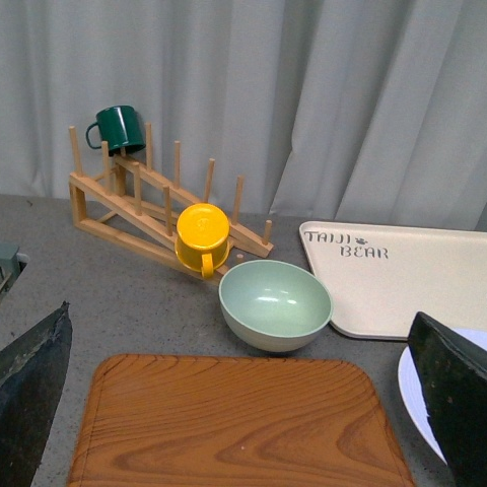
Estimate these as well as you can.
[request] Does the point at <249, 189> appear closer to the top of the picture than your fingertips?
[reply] yes
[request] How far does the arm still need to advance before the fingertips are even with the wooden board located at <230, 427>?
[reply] 17.3 cm
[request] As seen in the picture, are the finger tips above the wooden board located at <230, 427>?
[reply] yes
